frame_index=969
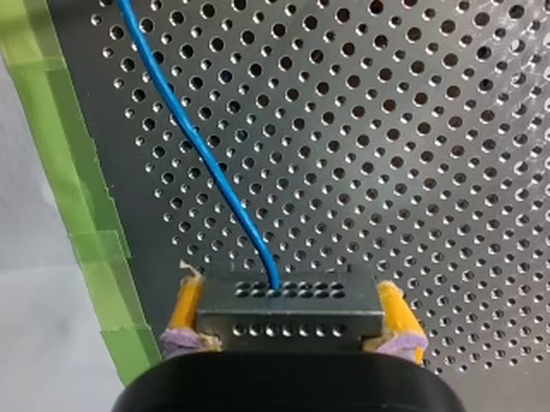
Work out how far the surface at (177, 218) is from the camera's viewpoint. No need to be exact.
Its depth is about 38 cm.

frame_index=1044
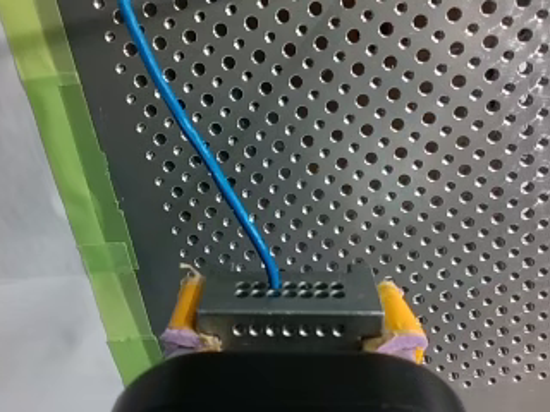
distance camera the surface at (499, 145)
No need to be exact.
Roughly 34 cm.

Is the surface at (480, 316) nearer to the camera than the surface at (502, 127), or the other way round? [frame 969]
Going with the surface at (502, 127).

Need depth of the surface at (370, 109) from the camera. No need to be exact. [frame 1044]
Around 34 cm.

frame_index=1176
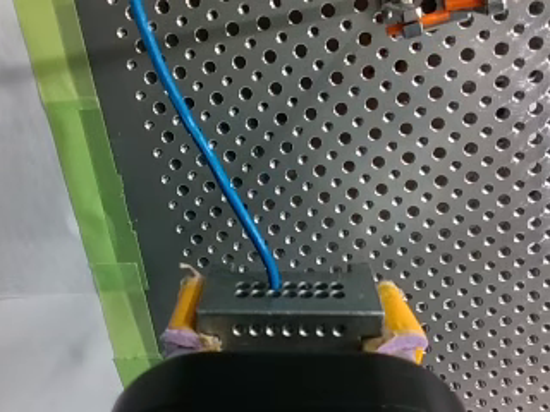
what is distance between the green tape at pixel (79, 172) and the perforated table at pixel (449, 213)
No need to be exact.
They're about 27 cm apart.

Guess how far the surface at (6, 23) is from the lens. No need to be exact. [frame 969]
34 cm, roughly.

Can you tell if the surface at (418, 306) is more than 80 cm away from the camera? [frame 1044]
No

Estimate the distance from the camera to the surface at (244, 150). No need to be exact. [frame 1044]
It's roughly 36 cm from the lens.

